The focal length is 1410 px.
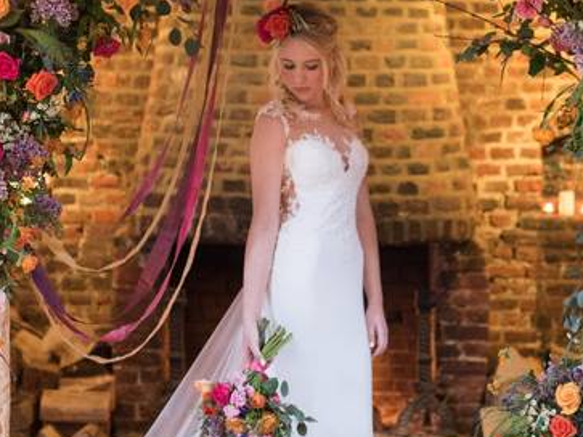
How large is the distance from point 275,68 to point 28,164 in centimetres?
94

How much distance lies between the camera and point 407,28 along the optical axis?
24.3 feet

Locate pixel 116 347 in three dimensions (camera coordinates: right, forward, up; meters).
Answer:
(-0.91, 7.37, -0.67)

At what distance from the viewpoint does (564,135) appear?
7434mm

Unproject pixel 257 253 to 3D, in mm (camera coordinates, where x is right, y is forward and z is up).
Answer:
(-109, 4606, -113)

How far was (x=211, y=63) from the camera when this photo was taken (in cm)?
455

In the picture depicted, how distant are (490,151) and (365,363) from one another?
11.0 feet

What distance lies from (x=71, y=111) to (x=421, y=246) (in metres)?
3.56

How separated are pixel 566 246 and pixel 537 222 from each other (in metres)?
0.21

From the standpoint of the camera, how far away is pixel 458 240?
24.2 ft

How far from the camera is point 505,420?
14.4ft

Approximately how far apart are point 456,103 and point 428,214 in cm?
61

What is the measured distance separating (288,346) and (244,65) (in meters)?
3.01

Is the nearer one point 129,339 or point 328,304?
point 328,304

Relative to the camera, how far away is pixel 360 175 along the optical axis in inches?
186

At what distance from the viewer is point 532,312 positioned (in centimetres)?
778

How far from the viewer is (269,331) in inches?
176

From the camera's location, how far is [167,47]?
24.1ft

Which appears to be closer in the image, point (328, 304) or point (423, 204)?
point (328, 304)

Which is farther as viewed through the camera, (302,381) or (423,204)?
(423,204)

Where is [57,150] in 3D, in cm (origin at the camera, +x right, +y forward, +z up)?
(-71, 434, 21)
